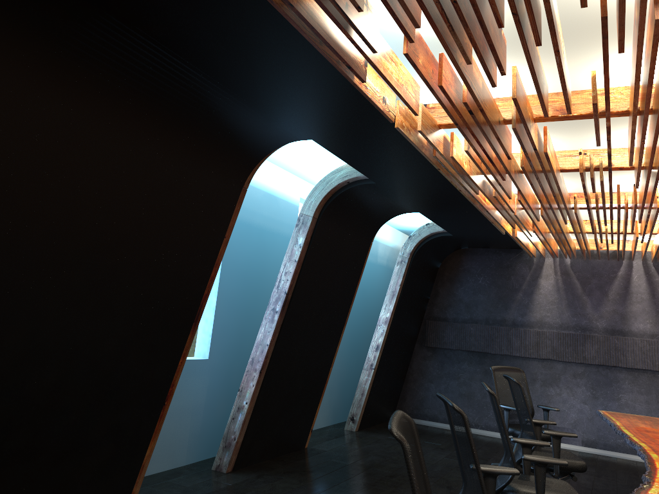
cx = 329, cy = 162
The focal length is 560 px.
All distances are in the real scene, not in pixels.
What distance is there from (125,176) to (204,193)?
32.0 inches

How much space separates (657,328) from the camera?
8.63m

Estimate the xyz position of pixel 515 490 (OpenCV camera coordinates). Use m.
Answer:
(1.29, 2.28, 3.92)

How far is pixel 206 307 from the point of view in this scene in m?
6.49

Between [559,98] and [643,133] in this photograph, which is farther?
[559,98]

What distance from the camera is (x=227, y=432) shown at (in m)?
5.84

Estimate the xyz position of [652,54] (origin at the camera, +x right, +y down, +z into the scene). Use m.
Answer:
(1.51, -0.50, 2.64)

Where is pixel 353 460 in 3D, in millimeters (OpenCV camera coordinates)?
(289, 3563, 6749)

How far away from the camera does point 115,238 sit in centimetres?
387

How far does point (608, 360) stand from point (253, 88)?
25.6 ft

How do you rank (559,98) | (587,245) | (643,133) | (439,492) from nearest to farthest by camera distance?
(643,133) < (559,98) < (439,492) < (587,245)

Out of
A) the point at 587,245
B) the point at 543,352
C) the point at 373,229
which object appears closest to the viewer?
the point at 373,229

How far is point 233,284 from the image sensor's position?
266 inches

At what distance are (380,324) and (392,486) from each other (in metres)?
3.16

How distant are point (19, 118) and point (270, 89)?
1500mm

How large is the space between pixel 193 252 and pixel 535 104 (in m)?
2.86

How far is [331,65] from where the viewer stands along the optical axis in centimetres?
335

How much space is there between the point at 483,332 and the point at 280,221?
4.36m

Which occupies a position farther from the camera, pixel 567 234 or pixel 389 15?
pixel 567 234

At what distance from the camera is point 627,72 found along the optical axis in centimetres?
422

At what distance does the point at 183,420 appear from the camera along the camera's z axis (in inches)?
232

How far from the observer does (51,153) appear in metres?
3.33
